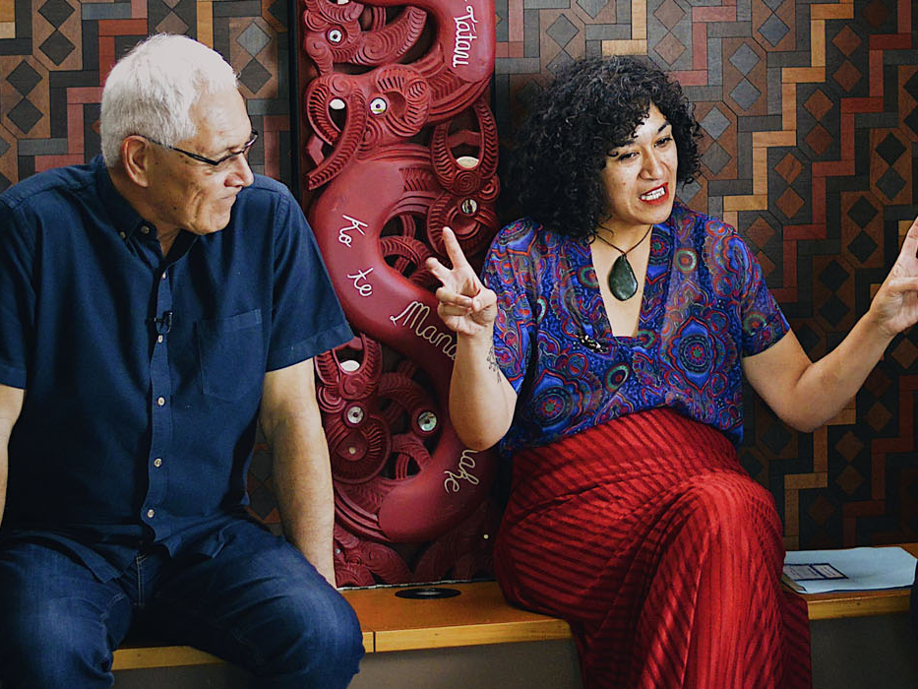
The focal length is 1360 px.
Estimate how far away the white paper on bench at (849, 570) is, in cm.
340.6
